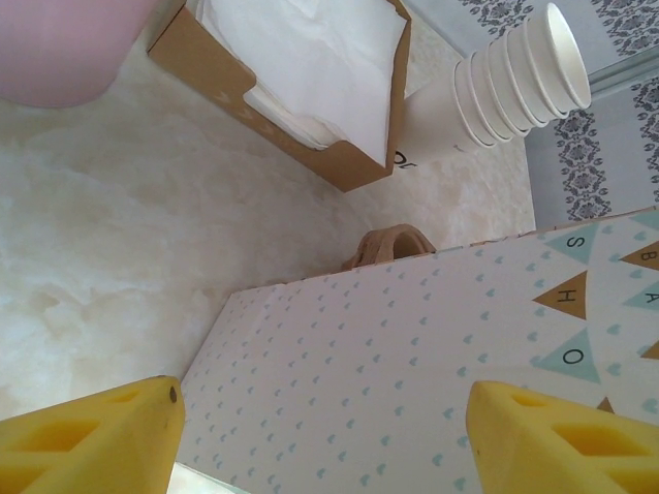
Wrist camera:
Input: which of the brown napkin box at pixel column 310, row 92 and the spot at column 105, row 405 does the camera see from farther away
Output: Probably the brown napkin box at pixel column 310, row 92.
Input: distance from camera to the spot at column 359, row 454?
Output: Looks like 13.2 centimetres.
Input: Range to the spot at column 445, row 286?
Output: 15.4 centimetres from the camera.
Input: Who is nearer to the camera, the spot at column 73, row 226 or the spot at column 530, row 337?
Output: The spot at column 530, row 337 sits closer.
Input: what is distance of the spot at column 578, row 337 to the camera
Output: Roughly 11.2 centimetres.
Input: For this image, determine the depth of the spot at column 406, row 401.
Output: The depth is 13.3 centimetres.
